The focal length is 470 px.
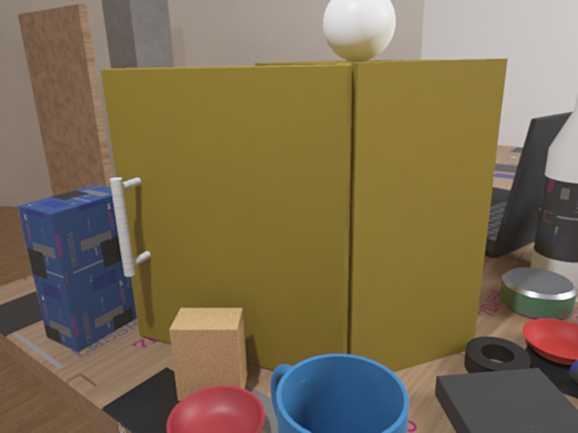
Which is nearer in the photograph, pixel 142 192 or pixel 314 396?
pixel 314 396

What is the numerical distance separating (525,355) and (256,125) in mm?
353

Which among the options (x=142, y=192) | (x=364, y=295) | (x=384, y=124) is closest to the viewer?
(x=384, y=124)

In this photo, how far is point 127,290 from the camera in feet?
1.898

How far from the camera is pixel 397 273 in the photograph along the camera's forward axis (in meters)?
0.448

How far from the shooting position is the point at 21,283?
2.305 feet

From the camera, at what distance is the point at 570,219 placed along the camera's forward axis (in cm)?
61.5

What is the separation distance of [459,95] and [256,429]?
0.339 meters

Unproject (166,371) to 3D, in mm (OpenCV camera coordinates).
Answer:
(-129, 164, 496)

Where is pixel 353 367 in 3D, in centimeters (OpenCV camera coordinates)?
(4.9, 11.4, 35.5)

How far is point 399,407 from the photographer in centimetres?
32.4

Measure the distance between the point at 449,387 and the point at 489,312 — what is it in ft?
0.652

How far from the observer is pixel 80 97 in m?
2.002

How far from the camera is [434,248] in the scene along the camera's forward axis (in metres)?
0.456

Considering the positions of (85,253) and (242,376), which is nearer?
(242,376)

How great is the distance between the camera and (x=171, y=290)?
0.513 meters

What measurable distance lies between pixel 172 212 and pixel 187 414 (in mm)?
193
